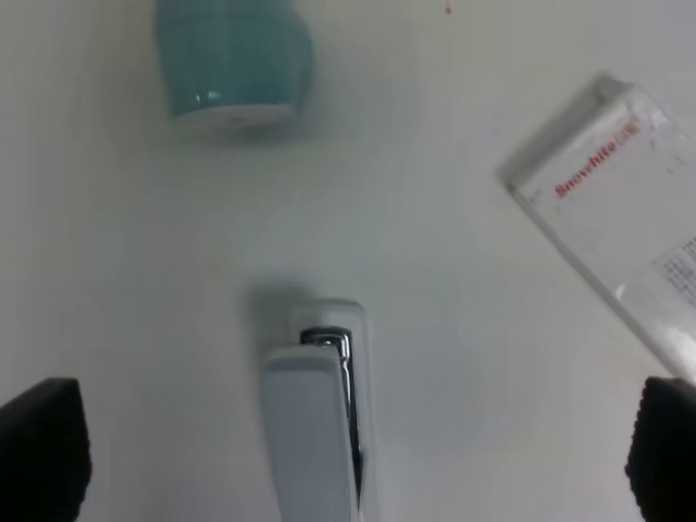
Question: Give a pixel on the white box, and its distance along the optical axis in cm.
Answer: (610, 206), 32.2 centimeters

Question: Check whether the camera can see a stapler. Answer yes or no.
Answer: yes

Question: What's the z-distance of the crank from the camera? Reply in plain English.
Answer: I can't see the crank here.

